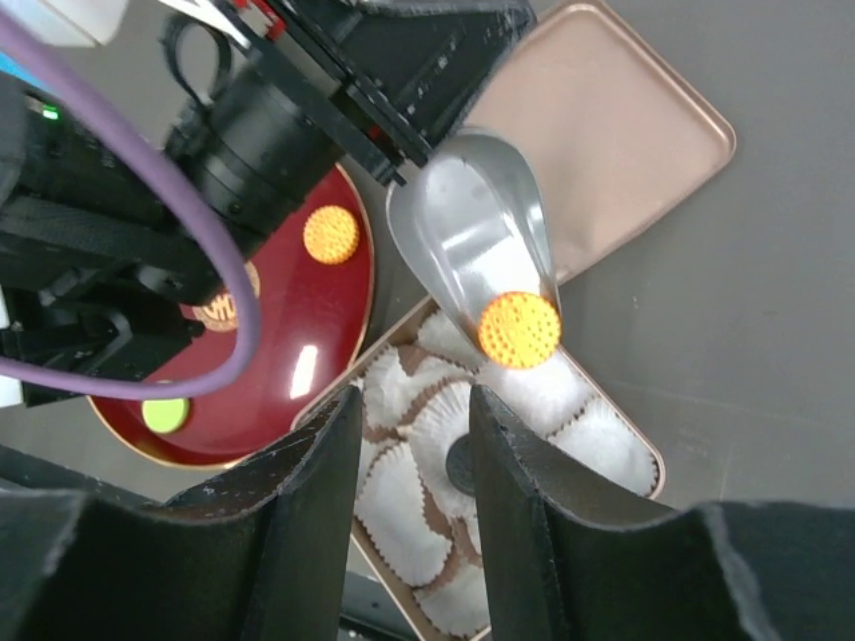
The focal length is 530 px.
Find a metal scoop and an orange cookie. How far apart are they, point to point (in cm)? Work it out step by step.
Metal scoop: pixel (468, 226), depth ≈ 29.0 cm
Orange cookie: pixel (521, 323), depth ≈ 30.0 cm
Gap across the image ≈ 6.2 cm
Depth gap = 30.0 - 29.0 = 1.0 cm
Total distance = √(gap across the image² + depth gap²) = √(6.2² + 1.0²) = 6.3 cm
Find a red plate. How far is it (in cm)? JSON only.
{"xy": [315, 306], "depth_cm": 43.2}
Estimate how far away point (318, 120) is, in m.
0.202
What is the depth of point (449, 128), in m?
0.231
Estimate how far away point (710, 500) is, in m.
0.336
